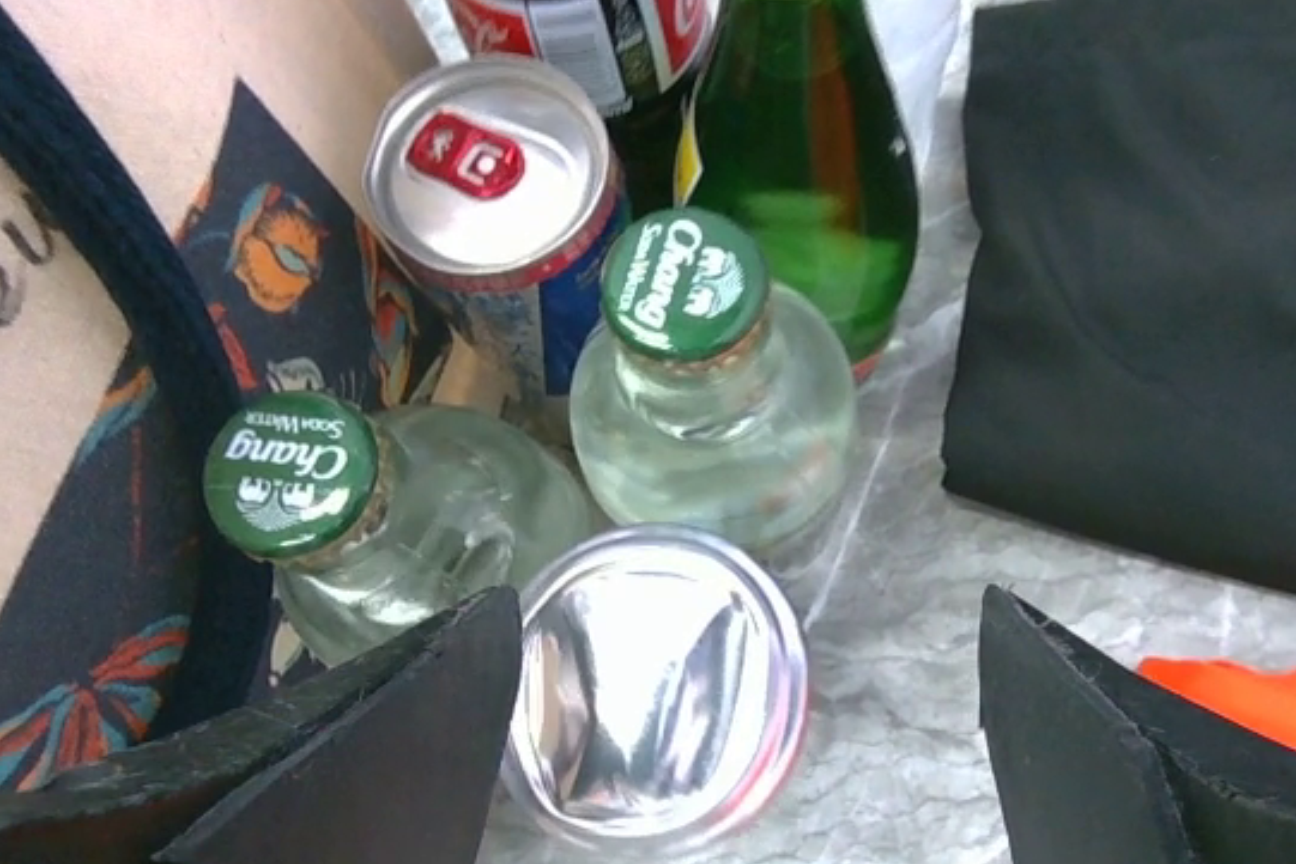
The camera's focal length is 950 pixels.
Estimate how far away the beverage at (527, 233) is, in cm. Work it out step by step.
Real size: about 4.7 cm
Opposite edges: (436, 297), (617, 171)
Size in pixels = sqrt((617 - 436)^2 + (297 - 171)^2) = 221 px
Depth = focal length * real size / size in pixels = 950 * 4.7 / 221 = 20.2 cm
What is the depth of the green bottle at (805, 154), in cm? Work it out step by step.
Real size: about 5.3 cm
Opposite edges: (681, 154), (911, 154)
Size in pixels = 911 - 681 = 230 px
Depth = focal length * real size / size in pixels = 950 * 5.3 / 230 = 21.9 cm
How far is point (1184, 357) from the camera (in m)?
0.295
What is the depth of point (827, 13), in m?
0.168
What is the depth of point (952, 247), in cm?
33.4
